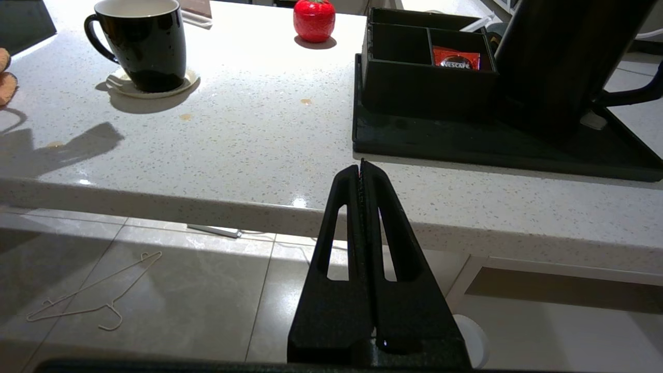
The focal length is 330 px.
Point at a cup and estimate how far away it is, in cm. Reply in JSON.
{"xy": [141, 22], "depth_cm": 36.4}
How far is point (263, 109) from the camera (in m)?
0.42
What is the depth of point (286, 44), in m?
0.57
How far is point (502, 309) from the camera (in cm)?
116.1
